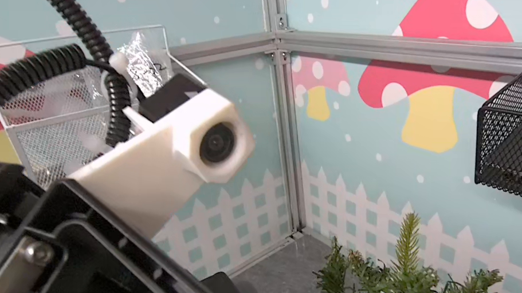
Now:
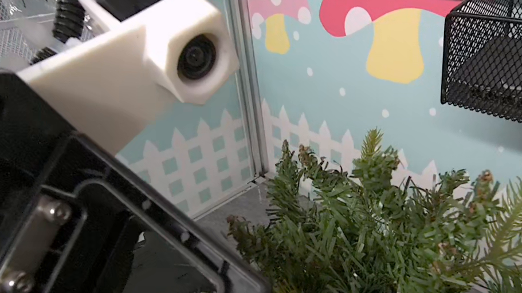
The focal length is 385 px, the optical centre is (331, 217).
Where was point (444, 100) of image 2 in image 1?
[478, 180]
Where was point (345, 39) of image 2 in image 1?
[382, 110]
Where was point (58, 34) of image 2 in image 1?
moved
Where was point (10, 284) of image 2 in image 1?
moved
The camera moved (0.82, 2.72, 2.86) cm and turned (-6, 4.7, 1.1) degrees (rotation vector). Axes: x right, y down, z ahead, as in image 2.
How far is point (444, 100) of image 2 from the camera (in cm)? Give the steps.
Same point in image 1: (478, 180)
Lens distortion: small, but non-square pixels can throw off triangulation
Depth by eye ≈ 39.0 cm
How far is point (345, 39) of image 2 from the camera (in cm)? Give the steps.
Same point in image 1: (382, 110)
Lens distortion: small, but non-square pixels can throw off triangulation
Depth by eye ≈ 66.2 cm
